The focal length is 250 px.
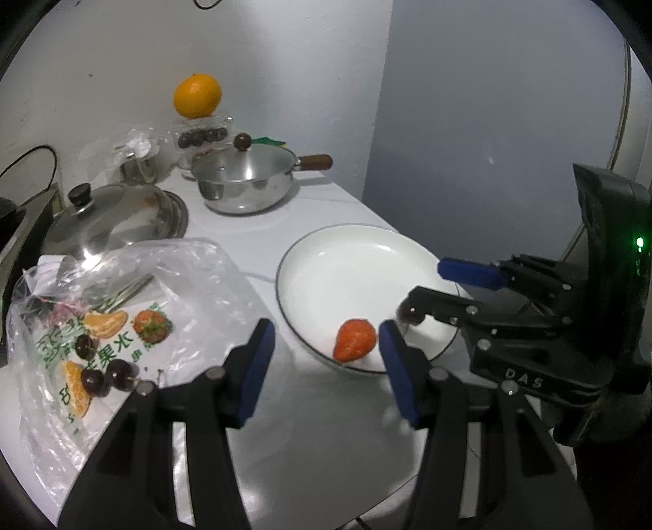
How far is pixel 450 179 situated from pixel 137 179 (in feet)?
2.036

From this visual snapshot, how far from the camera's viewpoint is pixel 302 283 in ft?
0.842

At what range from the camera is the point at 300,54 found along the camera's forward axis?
479 mm

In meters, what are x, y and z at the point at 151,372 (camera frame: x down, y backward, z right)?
(0.099, -0.170, -0.156)

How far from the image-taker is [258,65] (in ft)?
1.491

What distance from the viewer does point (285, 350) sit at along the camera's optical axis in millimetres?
209

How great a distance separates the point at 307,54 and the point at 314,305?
0.643 metres

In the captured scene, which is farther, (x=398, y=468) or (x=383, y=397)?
(x=383, y=397)

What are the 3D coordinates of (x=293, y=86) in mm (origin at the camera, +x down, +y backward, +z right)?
(-469, -539, -83)

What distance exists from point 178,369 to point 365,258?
0.236 m

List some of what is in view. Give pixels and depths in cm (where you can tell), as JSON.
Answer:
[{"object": "lidded steel pan", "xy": [244, 183], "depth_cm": 30.8}, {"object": "clear plastic bag", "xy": [122, 309]}, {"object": "red strawberry", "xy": [353, 346], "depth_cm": 18.0}, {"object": "steel lid", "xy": [114, 220], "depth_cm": 23.9}, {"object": "orange", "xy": [197, 95], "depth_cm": 32.3}, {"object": "white plate", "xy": [359, 261], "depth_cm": 29.4}]

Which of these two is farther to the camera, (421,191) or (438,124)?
(421,191)

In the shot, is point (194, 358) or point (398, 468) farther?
point (194, 358)

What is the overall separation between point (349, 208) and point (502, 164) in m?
0.277

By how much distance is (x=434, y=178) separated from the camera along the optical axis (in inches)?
17.40

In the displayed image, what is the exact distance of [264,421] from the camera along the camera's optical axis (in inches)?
6.32

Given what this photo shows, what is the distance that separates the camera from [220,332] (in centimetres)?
19.1

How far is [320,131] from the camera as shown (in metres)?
0.674
